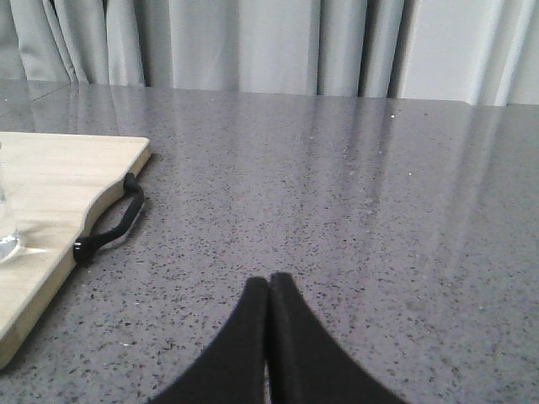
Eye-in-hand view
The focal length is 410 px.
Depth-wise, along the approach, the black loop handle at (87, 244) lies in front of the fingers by 5 inches.
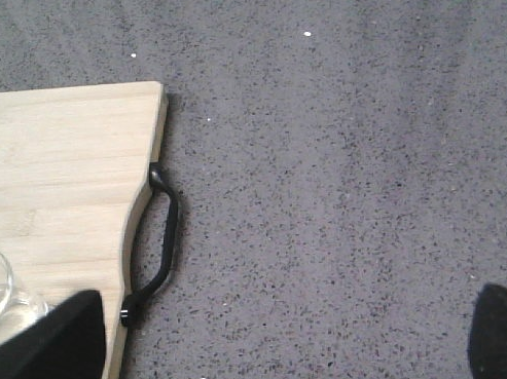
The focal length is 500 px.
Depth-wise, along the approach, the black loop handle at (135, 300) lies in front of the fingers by 6 inches.
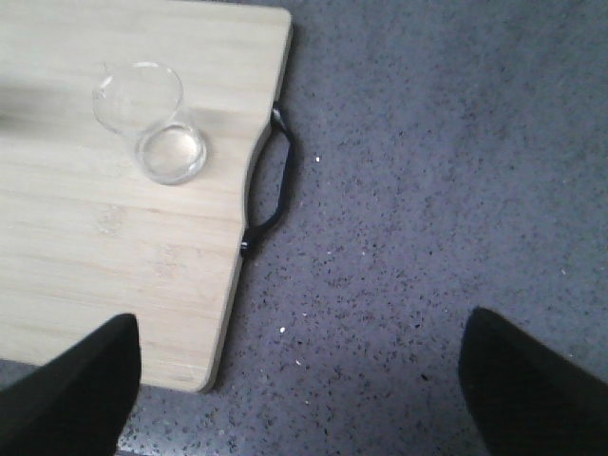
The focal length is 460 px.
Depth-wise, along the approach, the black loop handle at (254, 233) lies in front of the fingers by 7 inches.
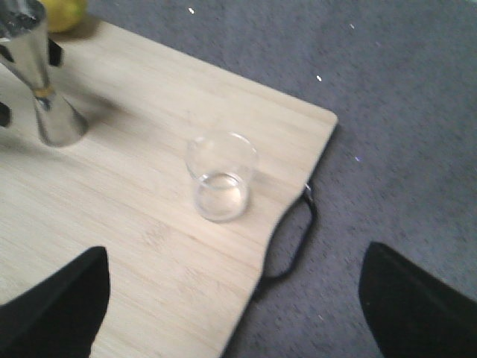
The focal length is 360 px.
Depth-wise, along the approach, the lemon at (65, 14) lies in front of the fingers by 11 inches.
